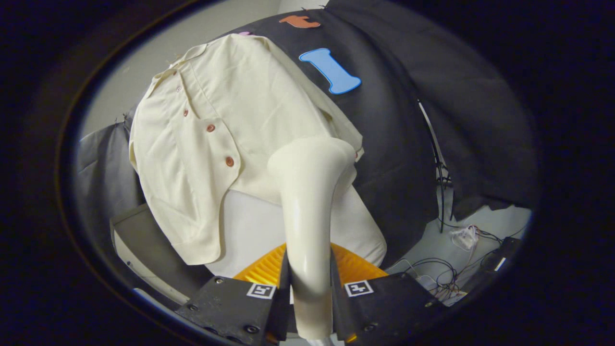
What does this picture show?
A wide-angle view of a gripper holding a smooth cream object with a flared head in front of a buttoned cream garment.

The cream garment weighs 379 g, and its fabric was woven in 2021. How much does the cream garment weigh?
The cream garment weighs 379 g.

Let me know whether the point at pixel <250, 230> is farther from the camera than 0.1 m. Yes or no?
yes

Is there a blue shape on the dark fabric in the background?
Yes, there is a blue shape on the dark fabric.

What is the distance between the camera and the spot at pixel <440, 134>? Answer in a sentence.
The spot at pixel <440, 134> appears at a camera distance of 0.57 m.

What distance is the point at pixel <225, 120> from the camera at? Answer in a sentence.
The point at pixel <225, 120> is at a depth of 0.21 m.

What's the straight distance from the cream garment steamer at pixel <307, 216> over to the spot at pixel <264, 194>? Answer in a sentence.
The distance of the cream garment steamer at pixel <307, 216> from the spot at pixel <264, 194> is about 0.10 m.

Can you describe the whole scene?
A gripper with orange ribbed fingers holds a smooth cream-coloured object with a flared end in front of a cream garment with brown buttons. Behind the garment is dark fabric with a blue cut-out shape and an orange-brown one on it. Loose cables lie on a grey surface at the lower right.

